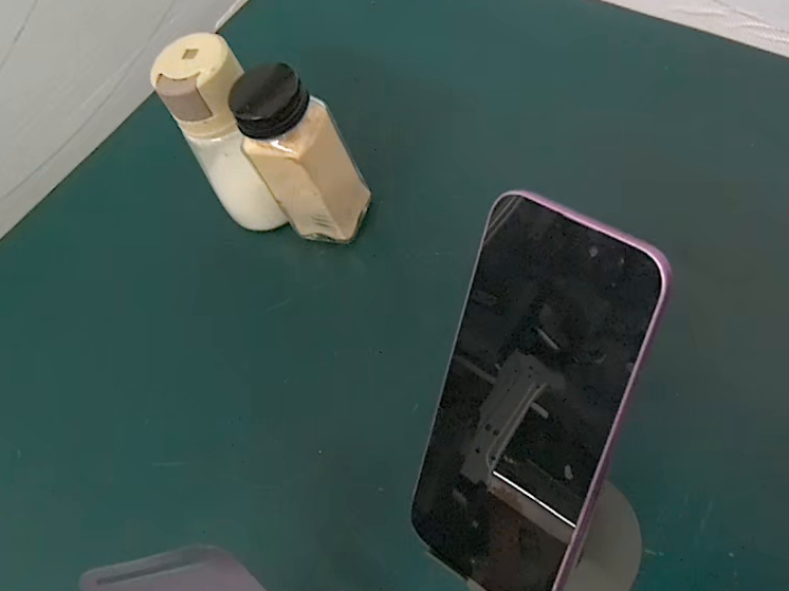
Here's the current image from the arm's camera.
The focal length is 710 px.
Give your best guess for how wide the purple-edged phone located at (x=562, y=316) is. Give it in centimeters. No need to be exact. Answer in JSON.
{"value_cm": 7}
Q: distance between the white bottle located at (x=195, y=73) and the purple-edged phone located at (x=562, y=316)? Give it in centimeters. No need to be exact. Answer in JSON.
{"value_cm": 28}
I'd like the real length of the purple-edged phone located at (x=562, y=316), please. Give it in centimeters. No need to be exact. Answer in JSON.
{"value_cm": 14}
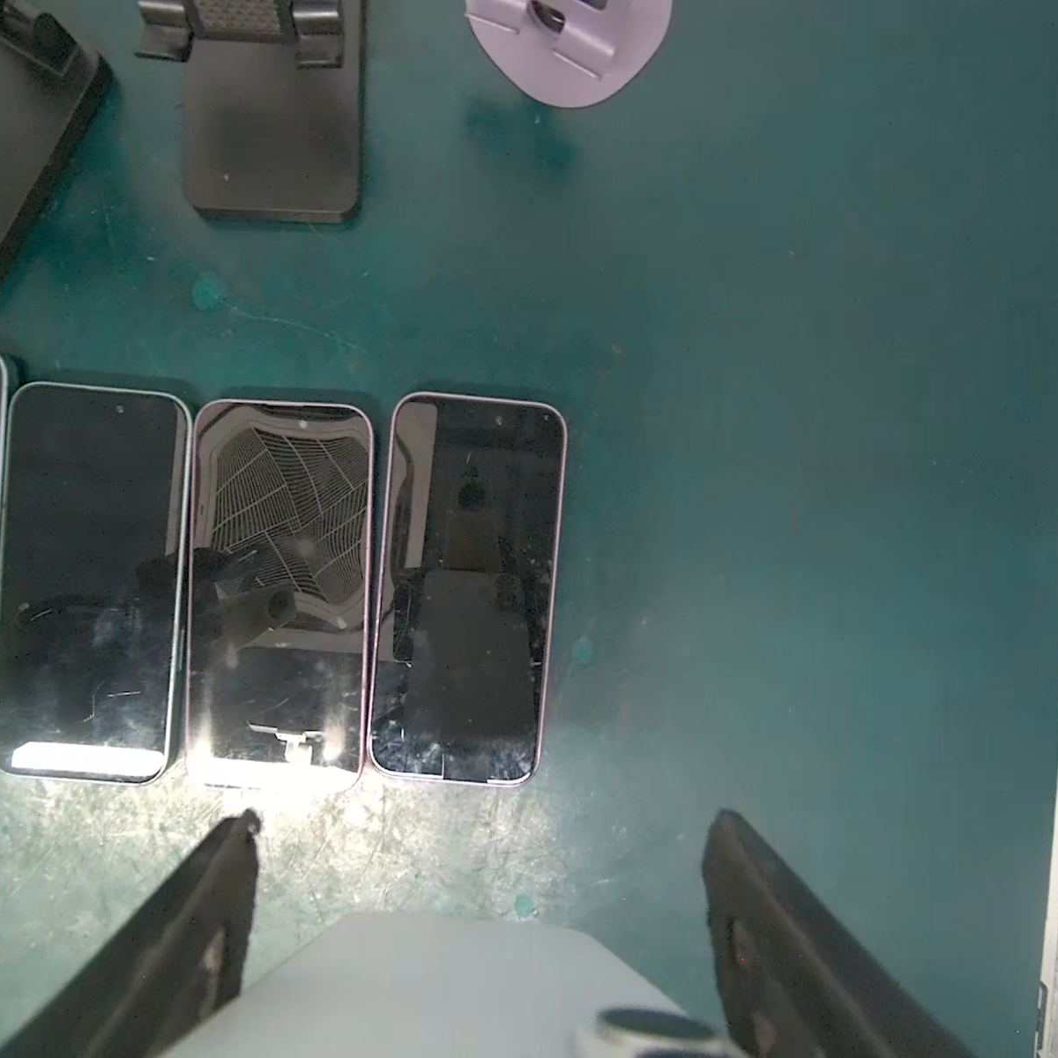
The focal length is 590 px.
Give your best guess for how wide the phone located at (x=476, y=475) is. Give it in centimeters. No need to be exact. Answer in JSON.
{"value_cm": 7}
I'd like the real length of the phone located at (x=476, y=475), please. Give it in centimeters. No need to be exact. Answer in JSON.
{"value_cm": 15}
